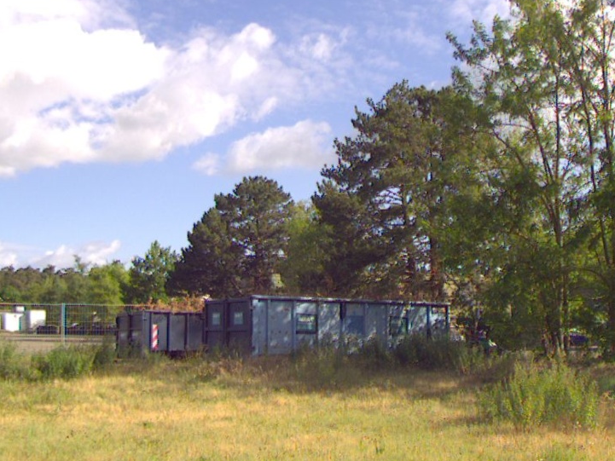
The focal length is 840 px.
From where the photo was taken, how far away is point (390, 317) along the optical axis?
2271 cm

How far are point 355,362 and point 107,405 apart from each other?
7.55m

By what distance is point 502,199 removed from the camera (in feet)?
63.0

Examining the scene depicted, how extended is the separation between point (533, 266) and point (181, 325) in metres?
12.3

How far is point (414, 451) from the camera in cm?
885

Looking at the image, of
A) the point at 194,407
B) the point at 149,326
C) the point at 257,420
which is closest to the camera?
the point at 257,420

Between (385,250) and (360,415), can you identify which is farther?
(385,250)

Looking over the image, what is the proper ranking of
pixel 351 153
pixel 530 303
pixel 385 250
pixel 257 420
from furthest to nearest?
pixel 351 153, pixel 385 250, pixel 530 303, pixel 257 420

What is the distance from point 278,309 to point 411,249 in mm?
38079

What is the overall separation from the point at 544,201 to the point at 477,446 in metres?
14.4

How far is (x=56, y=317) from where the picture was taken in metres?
29.6

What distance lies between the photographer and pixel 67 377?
15.5 m

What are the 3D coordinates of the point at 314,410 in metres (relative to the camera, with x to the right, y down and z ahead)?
(0.10, 2.51, 12.01)

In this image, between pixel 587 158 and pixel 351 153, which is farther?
pixel 351 153

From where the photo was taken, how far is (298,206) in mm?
76438

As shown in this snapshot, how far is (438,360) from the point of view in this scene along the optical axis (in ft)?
64.6

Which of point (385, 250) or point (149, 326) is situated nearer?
point (149, 326)

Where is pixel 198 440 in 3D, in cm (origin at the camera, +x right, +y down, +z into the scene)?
(-129, 238, 968)

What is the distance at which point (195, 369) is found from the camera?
1655cm

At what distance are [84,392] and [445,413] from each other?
20.2 feet

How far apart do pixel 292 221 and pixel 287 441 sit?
220 ft

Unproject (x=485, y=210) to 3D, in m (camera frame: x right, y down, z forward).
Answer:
(4.11, -0.42, 19.65)

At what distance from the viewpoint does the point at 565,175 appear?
20.5 meters
